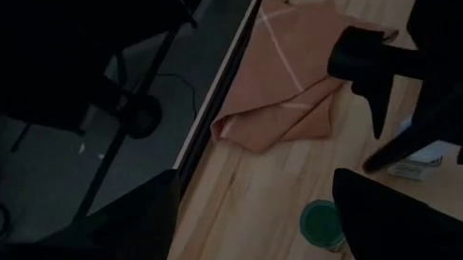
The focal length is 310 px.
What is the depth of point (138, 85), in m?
1.761
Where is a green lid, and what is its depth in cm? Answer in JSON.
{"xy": [322, 226], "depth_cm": 29.0}
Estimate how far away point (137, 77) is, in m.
1.813
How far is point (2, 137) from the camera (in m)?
2.142
